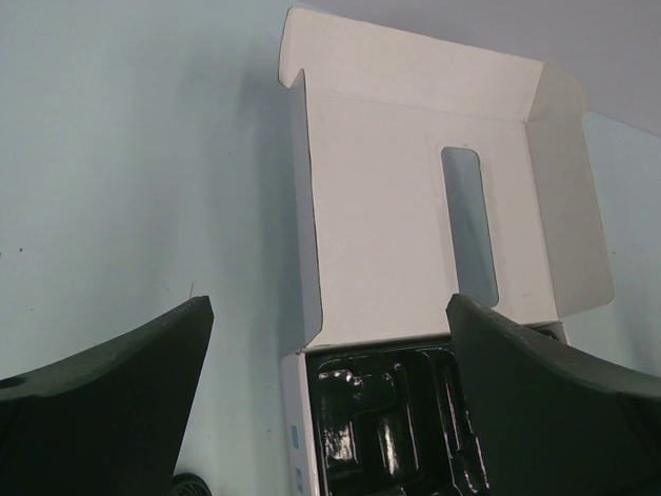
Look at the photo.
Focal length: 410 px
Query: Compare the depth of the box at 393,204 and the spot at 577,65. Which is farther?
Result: The spot at 577,65
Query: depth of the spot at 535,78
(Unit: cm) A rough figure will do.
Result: 41 centimeters
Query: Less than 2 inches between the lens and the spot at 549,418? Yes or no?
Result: No
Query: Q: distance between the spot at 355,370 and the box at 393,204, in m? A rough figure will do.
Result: 0.14 meters
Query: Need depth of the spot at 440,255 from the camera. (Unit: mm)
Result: 356 millimeters
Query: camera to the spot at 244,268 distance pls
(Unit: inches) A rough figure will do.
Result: 14 inches
